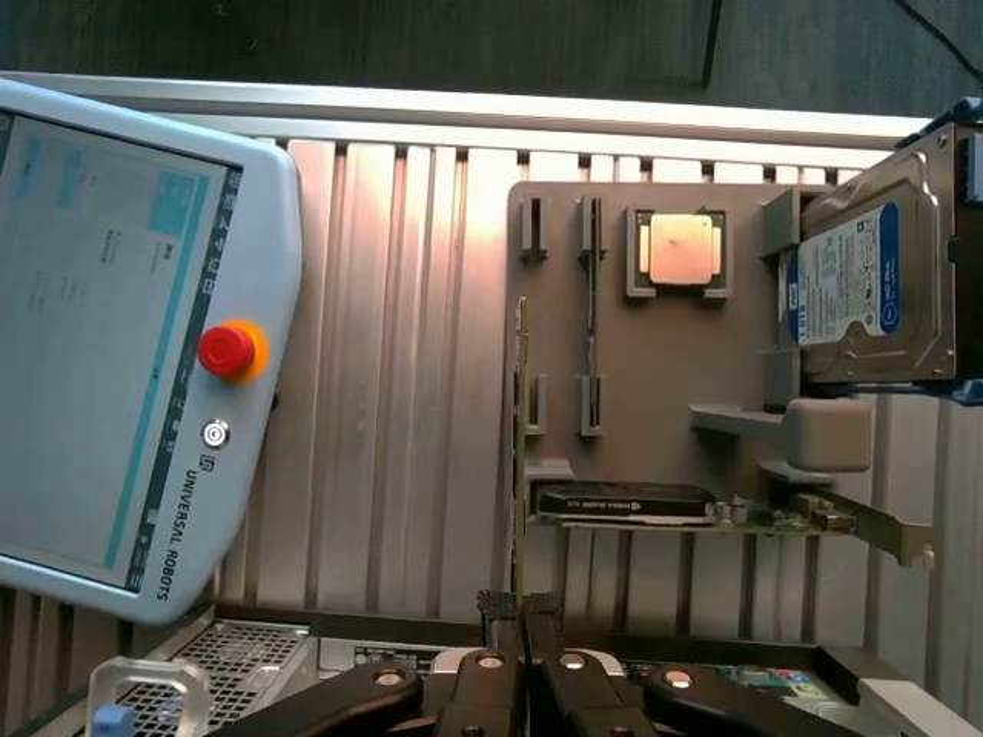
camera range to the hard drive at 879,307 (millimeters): 272
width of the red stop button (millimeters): 30
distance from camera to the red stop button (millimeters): 333
